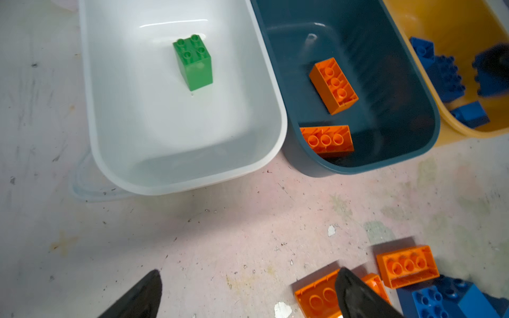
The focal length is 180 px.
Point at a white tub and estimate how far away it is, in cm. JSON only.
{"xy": [174, 139], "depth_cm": 21.4}
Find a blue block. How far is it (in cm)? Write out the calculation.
Pixel: (423, 47)
Endpoints: (419, 38), (432, 63)
Apparent size = √((432 − 419)² + (63 − 38)²) = 28 px
Real size ≈ 3.7 cm
Depth = focal length × real size / apparent size = 180 × 3.7 / 28 = 23.8 cm
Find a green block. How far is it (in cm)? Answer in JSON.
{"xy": [193, 56], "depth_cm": 19.6}
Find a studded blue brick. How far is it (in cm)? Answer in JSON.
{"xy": [421, 297], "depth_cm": 19.1}
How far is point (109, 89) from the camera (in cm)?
17.6
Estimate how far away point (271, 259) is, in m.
0.20
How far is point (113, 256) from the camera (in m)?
0.18
